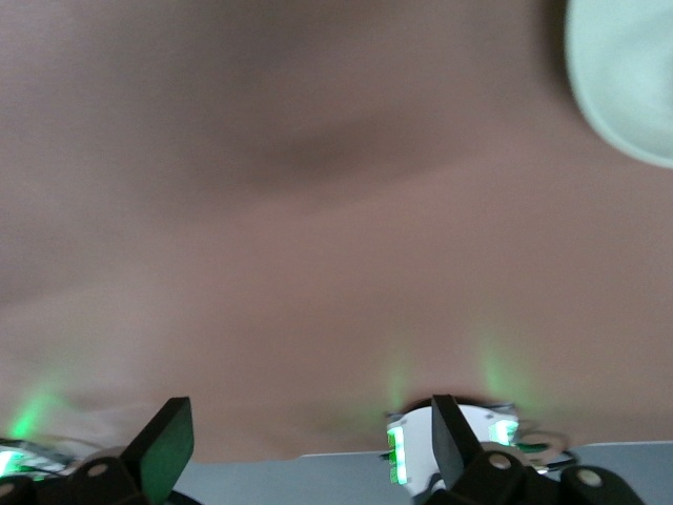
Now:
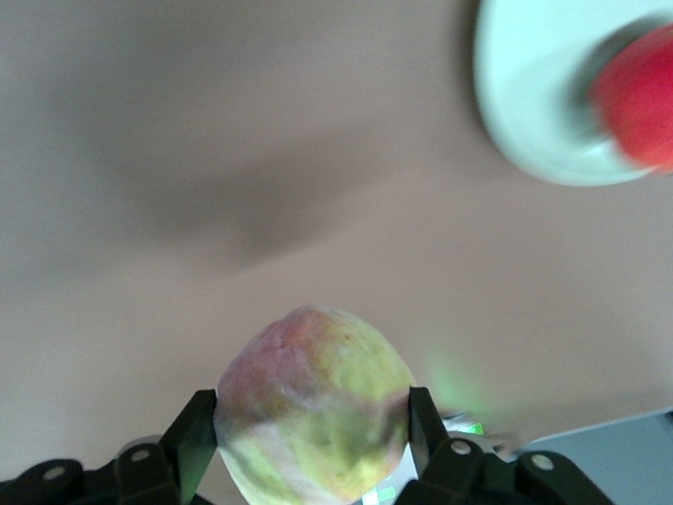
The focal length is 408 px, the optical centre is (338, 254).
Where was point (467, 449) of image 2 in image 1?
on the gripper
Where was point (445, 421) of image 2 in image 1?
[487, 411]
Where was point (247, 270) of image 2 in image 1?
[294, 234]
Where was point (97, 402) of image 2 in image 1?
[155, 340]
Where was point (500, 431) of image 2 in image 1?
[548, 429]
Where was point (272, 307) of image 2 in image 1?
[317, 273]
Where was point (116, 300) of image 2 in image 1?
[170, 250]
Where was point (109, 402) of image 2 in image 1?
[165, 342]
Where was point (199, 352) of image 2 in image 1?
[245, 308]
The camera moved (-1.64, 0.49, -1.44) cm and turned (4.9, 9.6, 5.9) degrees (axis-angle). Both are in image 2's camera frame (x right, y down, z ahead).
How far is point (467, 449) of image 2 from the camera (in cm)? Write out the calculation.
Match in image 1: it moves with the camera, so can't triangulate
Estimated depth ~ 10.8 cm
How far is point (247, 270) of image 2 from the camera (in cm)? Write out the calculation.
Match in image 1: (294, 234)
Lens distortion: small
Without the rotation = (294, 234) rotated by (-4.9, -9.6, -5.9) degrees = (223, 277)
Parallax in x = 223 - 247 = -24 px
Pixels from centre = 223 - 338 = -115 px
Depth = (focal length * move right - pixels from centre * move ahead) / parallax = (408 * (-1.64) - (-115) * (-1.44)) / (-24) = (-669.12 - 165.6) / (-24) = -834.72 / (-24) = 34.8 cm
